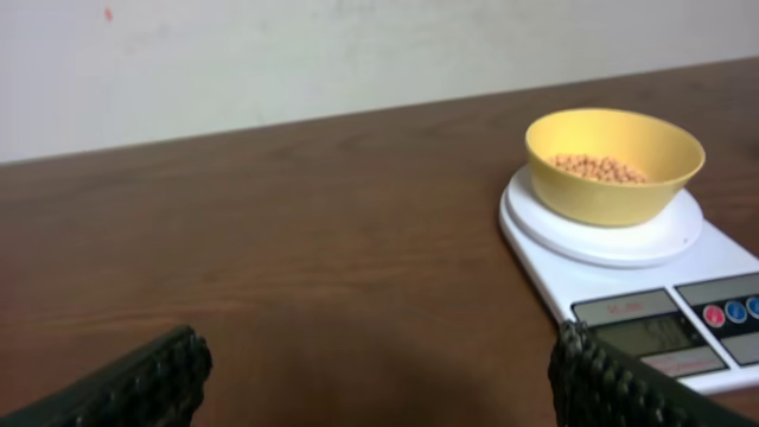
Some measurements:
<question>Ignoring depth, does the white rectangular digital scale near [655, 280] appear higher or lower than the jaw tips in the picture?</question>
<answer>higher</answer>
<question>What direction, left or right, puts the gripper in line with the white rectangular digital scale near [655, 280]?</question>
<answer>right</answer>
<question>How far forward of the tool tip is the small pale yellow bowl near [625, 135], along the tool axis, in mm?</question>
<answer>around 246 millimeters</answer>
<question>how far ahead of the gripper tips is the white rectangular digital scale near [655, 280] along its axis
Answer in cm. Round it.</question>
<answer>around 14 centimeters</answer>
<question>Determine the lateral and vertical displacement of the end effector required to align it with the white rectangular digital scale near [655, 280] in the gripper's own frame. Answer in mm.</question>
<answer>right: 182 millimeters, down: 79 millimeters</answer>
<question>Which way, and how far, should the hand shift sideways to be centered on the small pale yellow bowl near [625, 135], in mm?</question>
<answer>right: 204 millimeters</answer>
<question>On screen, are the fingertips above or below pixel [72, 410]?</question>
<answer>above</answer>
